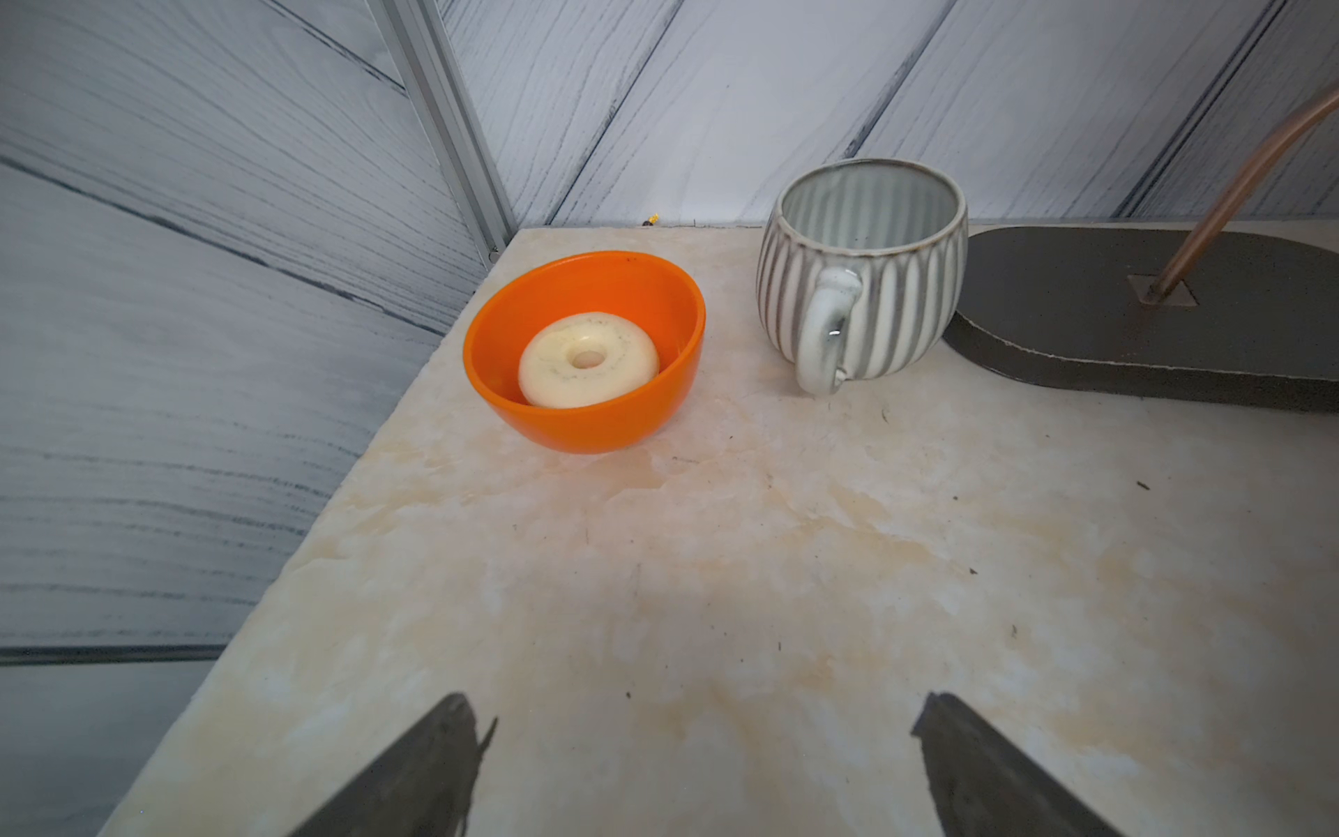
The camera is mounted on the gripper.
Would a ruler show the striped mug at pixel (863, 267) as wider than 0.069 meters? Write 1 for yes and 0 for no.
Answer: 1
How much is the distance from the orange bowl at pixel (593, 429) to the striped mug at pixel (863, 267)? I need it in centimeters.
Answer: roughly 12.8 centimeters
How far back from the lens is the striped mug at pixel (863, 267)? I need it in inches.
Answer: roughly 7.6 inches
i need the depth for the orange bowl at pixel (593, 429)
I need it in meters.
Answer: roughly 0.198 meters
